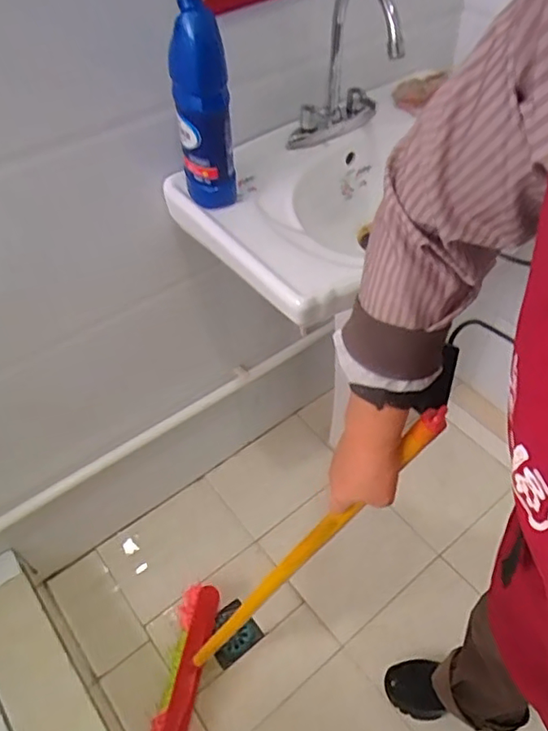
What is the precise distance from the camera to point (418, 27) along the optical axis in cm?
102.6

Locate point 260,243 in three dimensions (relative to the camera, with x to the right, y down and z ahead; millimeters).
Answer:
(-18, -174, 809)

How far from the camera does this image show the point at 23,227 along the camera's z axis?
2.728 ft

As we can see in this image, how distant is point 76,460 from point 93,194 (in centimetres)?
53.5

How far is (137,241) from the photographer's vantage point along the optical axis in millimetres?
957

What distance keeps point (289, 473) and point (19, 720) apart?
77.7 centimetres

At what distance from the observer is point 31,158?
0.772 meters

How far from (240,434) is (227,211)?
783mm

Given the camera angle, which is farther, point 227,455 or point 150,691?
point 227,455

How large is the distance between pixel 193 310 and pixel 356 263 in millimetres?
420

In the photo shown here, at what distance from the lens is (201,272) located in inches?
41.60

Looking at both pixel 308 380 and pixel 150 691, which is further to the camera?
pixel 308 380

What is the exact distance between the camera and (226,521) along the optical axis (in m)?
1.417

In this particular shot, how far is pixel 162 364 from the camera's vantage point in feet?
3.741

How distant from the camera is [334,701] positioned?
3.688 ft

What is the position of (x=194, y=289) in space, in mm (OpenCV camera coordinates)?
(-149, -143, 1073)

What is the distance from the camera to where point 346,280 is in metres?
0.750

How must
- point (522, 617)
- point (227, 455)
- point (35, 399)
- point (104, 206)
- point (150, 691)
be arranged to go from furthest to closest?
1. point (227, 455)
2. point (150, 691)
3. point (35, 399)
4. point (104, 206)
5. point (522, 617)

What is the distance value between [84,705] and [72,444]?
467 millimetres

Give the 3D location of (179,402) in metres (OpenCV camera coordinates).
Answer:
(-0.204, 0.081, 1.230)

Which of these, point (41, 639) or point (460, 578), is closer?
point (41, 639)

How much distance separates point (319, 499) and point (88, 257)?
0.819 meters

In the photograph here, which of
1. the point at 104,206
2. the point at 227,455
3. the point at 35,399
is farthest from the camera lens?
the point at 227,455
